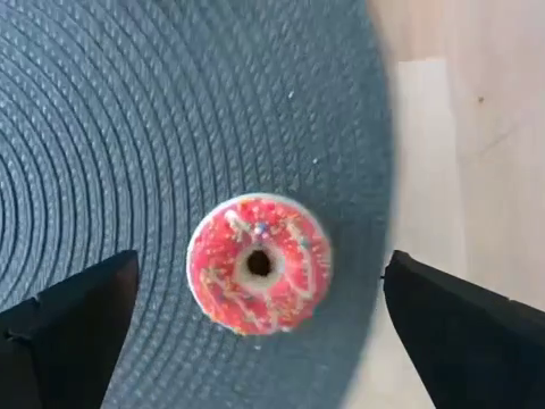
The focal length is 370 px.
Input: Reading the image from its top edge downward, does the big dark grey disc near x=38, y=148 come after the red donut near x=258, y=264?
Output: No.
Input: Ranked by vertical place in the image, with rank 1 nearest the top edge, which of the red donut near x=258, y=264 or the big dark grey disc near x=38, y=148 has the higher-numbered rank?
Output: The red donut.
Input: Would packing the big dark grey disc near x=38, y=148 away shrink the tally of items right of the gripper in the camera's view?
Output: No.
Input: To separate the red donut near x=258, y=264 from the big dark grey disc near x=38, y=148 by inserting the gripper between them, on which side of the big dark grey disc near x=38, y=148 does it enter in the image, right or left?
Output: Right.
